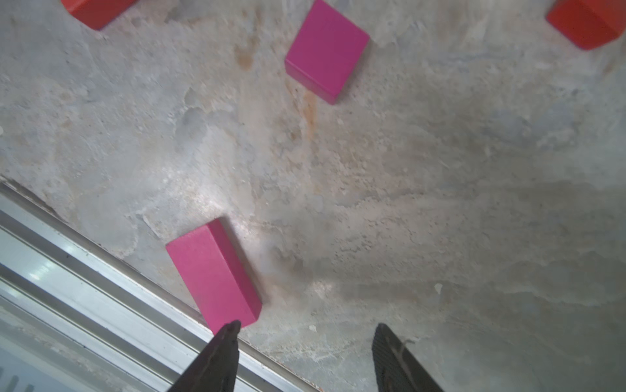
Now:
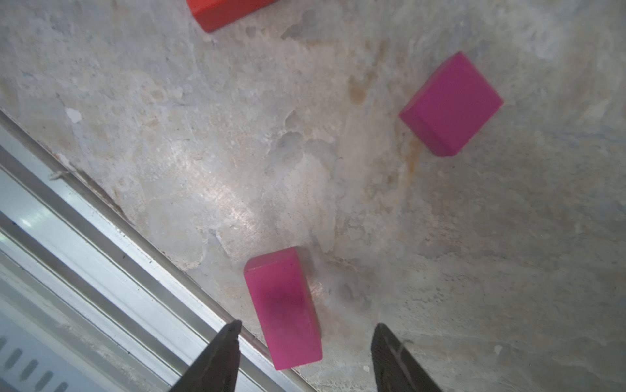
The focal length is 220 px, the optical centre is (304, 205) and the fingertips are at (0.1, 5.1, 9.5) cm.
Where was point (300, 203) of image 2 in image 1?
[214, 175]
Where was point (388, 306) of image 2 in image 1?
[320, 261]
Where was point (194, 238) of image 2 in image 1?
[124, 225]
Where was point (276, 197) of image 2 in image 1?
[191, 172]
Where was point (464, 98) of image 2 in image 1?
[331, 40]
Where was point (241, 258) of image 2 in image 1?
[171, 237]
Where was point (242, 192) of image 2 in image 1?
[159, 174]
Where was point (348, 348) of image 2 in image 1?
[290, 310]
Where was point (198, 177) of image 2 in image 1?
[116, 166]
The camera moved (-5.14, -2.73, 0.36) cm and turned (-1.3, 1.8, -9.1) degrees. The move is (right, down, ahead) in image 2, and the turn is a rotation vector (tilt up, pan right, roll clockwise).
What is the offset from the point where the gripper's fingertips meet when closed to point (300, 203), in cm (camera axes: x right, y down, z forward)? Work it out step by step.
Same point in image 1: (214, 175)
Lens distortion: small
Without the rotation = (214, 175) rotated by (1.3, -1.8, 9.1) degrees = (212, 155)
Parallax in x = 212 - 300 = -88 px
Pixels from centre = 212 - 304 = -92 px
Depth = (focal length * move right - pixels from centre * move ahead) / parallax = (220 * (-5.14) - (-92) * 0.36) / (-88) = (-1130.8 - (-33.12)) / (-88) = -1097.68 / (-88) = 12.5 cm
Right of the camera = (x - centre x) * depth / focal length = (300 - 304) * 12.5 / 220 = -0.2 cm
Down from the camera = (y - centre y) * depth / focal length = (203 - 205) * 12.5 / 220 = -0.1 cm
Offset = (right, down, depth) - fingertips = (-0.2, -0.1, 12.5) - (0.1, 5.1, 9.5) = (-0.3, -5.2, 3.0) cm
Between the fingers? no
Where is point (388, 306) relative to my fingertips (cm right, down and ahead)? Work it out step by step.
Same point in image 1: (320, 261)
Lens distortion: small
Without the rotation = (320, 261) rotated by (1.3, -1.8, 9.1) degrees = (304, 257)
Parallax in x = 304 - 388 = -84 px
Pixels from centre = 304 - 304 = 0 px
Depth = (focal length * move right - pixels from centre * move ahead) / parallax = (220 * (-5.14) - 0 * 0.36) / (-84) = (-1130.8 - 0) / (-84) = -1130.8 / (-84) = 13.5 cm
Right of the camera ~ 5.2 cm
Down from the camera ~ 5.8 cm
Offset = (right, down, depth) - fingertips = (5.2, 5.8, 13.5) - (0.1, 5.1, 9.5) = (5.1, 0.7, 4.0) cm
Between the fingers? no
